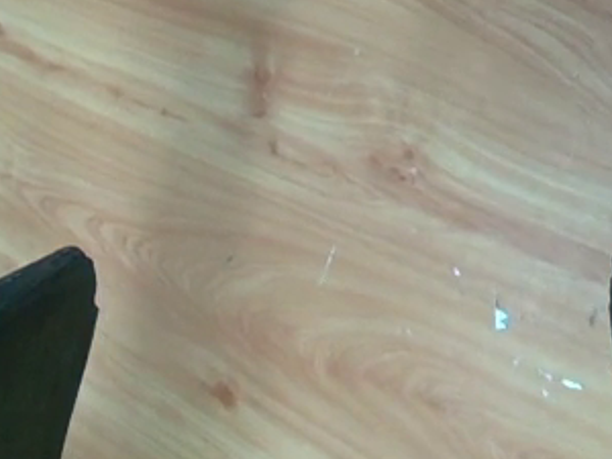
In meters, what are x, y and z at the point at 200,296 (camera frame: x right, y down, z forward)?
(-0.057, 0.036, 0.495)

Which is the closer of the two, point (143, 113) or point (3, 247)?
point (143, 113)

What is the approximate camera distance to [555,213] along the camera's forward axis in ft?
1.215

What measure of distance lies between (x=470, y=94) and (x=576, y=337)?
116 mm

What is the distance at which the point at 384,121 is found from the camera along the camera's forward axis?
412 millimetres

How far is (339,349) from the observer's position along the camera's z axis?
1.464 feet

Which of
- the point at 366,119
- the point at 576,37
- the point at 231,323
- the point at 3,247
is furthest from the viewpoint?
the point at 3,247

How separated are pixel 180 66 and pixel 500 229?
0.202 m

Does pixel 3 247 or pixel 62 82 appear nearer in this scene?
pixel 62 82

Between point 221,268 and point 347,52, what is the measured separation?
14.1 centimetres

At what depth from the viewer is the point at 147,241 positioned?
51.2 centimetres

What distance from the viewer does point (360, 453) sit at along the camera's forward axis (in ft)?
1.472

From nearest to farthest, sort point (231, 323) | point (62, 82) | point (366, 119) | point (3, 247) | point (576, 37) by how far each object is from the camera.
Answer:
point (576, 37) → point (366, 119) → point (231, 323) → point (62, 82) → point (3, 247)

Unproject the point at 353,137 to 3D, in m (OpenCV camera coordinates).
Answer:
(0.024, -0.045, 0.423)

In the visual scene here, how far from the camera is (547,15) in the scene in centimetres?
35.9

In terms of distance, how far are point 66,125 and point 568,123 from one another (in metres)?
0.310

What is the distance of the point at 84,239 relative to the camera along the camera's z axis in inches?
21.33

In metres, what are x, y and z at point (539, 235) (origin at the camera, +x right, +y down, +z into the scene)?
(0.102, 0.002, 0.377)

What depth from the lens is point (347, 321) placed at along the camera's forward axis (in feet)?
1.445

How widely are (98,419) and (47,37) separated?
233 millimetres

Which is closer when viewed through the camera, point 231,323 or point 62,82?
point 231,323

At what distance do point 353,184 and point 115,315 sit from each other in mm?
188

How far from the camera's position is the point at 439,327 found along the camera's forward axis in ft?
1.350
